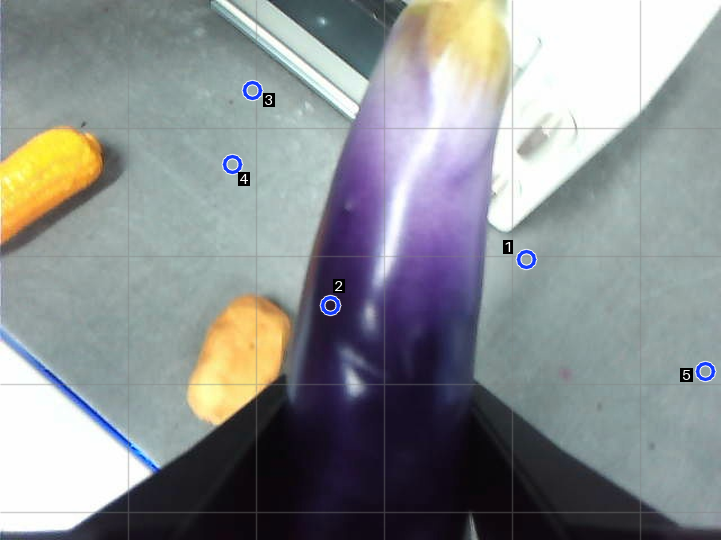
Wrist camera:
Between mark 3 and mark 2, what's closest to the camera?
mark 2
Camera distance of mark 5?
44.6 cm
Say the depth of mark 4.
43.4 cm
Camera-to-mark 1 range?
45.4 cm
